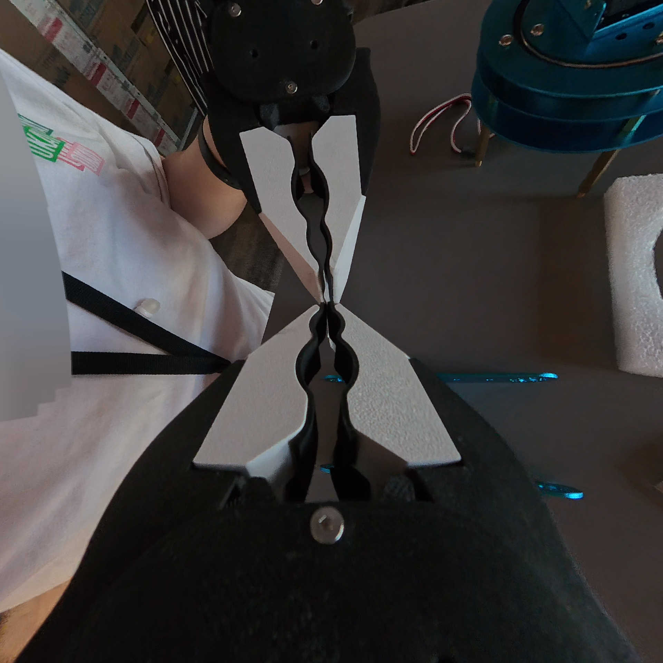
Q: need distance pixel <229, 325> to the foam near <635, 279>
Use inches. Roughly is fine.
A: approx. 12 inches
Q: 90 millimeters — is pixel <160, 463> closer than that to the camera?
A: yes
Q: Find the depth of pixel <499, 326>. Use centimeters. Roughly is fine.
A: approx. 17 centimeters
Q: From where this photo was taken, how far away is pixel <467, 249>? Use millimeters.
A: approx. 195 millimeters
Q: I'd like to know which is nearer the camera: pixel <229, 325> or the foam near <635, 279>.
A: the foam near <635, 279>
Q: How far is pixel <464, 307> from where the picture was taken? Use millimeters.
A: approx. 184 millimeters
